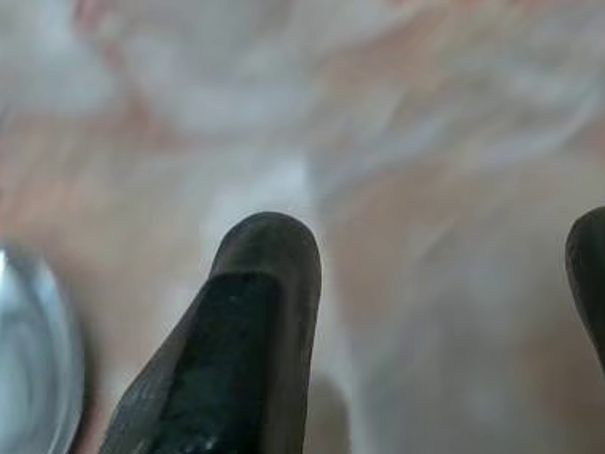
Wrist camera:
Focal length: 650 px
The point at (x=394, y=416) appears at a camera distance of 12.6 centimetres.
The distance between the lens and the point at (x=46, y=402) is 13.0 centimetres.
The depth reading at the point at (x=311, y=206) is 15.9 centimetres.
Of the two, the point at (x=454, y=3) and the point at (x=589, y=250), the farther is the point at (x=454, y=3).
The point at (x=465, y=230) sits 14.8 centimetres from the camera.
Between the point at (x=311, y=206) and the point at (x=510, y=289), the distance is 5.2 centimetres.
